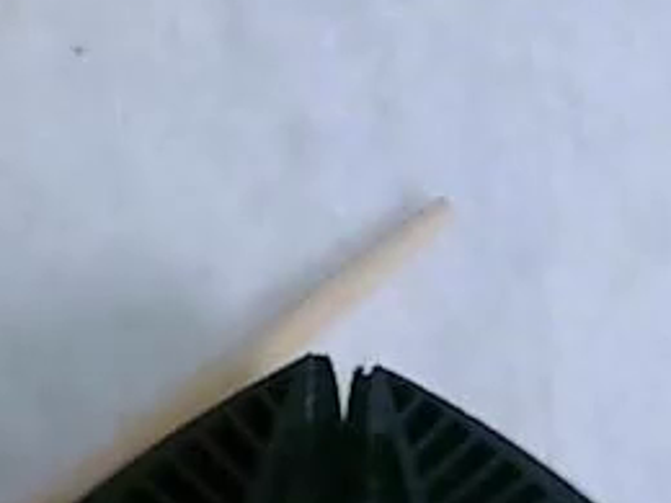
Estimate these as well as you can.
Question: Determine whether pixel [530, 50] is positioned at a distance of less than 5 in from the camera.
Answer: no

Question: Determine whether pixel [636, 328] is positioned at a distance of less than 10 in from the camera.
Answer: yes

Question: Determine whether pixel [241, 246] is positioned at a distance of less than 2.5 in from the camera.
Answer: no

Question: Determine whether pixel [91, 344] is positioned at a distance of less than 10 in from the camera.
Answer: yes

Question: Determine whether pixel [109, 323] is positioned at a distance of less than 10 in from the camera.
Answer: yes

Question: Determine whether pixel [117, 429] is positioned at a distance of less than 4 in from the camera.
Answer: no

